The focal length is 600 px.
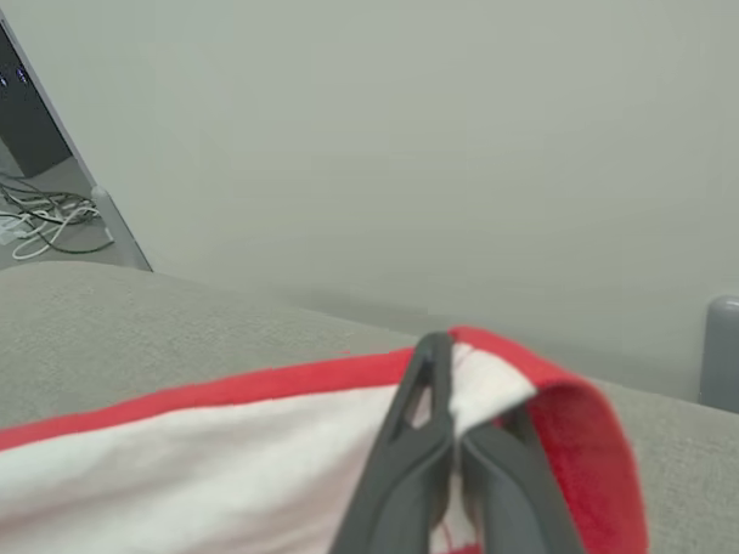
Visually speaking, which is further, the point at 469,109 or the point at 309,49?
the point at 309,49

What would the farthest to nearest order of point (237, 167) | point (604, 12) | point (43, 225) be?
1. point (43, 225)
2. point (237, 167)
3. point (604, 12)

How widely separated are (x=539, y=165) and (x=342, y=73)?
0.216 meters

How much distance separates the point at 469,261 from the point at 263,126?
287 millimetres

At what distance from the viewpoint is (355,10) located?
1.799ft

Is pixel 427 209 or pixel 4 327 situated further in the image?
pixel 427 209

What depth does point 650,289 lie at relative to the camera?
0.500 meters

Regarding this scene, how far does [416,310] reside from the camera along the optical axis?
732 millimetres

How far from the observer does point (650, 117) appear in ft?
1.391

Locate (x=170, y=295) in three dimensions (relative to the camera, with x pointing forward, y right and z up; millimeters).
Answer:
(437, -135, -13)

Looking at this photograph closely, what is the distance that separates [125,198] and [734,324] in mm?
906

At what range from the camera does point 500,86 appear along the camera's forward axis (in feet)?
1.617

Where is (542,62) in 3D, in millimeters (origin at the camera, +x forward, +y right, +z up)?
(458, 134, 167)

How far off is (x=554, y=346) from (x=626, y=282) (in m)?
0.125

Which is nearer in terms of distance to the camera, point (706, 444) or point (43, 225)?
point (706, 444)

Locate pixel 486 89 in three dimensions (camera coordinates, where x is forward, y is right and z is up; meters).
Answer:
(0.504, 0.099, 0.159)

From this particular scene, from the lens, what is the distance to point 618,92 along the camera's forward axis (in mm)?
431

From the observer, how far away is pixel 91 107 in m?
0.912

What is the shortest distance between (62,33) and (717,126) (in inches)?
31.36

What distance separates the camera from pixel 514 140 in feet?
1.678

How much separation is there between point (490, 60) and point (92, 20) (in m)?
0.540

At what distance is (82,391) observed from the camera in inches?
13.65

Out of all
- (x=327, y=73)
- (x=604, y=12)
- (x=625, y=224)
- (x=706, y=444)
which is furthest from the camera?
(x=327, y=73)
